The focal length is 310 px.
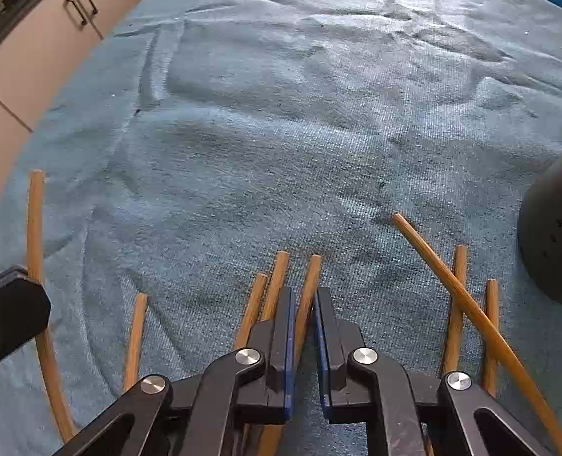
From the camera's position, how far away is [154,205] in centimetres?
15.8

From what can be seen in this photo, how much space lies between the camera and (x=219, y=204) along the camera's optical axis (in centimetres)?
15.1

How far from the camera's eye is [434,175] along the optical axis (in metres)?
0.139

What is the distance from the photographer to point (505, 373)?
101mm

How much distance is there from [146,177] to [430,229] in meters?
0.156

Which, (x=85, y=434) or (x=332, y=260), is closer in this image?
(x=85, y=434)

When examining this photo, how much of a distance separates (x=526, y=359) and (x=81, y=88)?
376 mm

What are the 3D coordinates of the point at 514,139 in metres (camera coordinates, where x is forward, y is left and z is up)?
(0.137, -0.139, 0.052)

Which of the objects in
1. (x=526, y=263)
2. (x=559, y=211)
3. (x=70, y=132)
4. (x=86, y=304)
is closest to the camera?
(x=559, y=211)

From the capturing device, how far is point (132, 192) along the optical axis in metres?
0.163

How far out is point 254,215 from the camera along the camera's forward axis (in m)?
0.147

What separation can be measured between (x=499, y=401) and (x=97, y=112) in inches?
12.42

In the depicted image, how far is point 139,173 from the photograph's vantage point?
16.7cm

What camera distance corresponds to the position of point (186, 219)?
151mm

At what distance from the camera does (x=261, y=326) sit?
9.8 cm

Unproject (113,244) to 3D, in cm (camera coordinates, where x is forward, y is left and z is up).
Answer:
(15.4, 9.5, -1.0)

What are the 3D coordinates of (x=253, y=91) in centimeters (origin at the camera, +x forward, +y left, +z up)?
(17.5, 1.8, 8.4)

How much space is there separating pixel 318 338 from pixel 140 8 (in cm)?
37.4

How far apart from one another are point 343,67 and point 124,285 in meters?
0.182

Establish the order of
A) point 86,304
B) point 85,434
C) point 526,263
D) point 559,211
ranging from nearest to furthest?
point 85,434, point 559,211, point 526,263, point 86,304

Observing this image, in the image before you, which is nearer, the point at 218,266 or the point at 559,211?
the point at 559,211

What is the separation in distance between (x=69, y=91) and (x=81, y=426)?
0.907ft
